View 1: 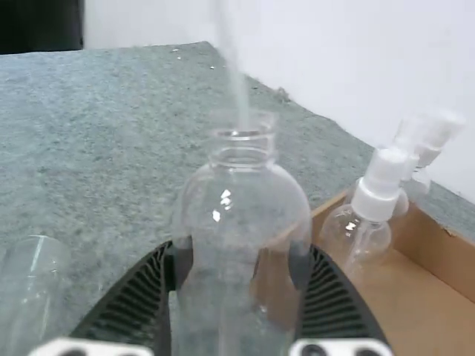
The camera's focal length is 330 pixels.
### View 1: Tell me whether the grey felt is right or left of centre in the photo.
left

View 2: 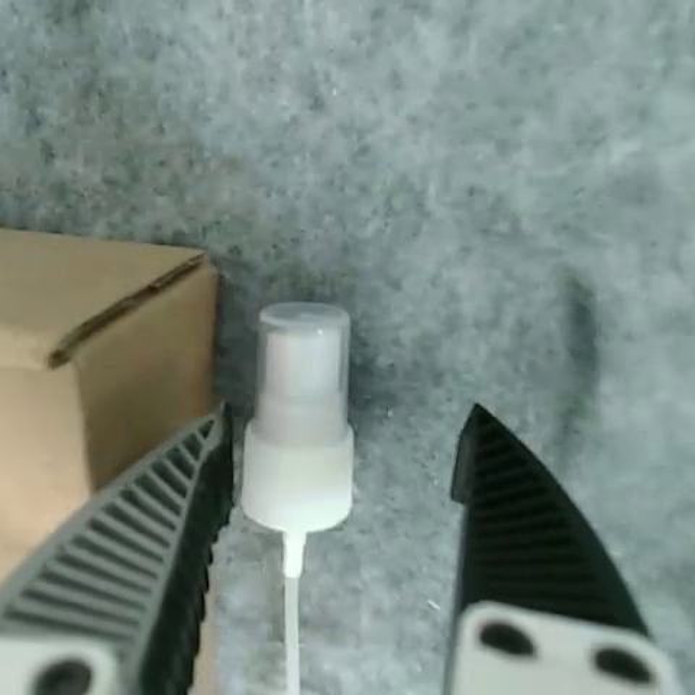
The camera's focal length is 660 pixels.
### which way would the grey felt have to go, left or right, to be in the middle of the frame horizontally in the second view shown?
left

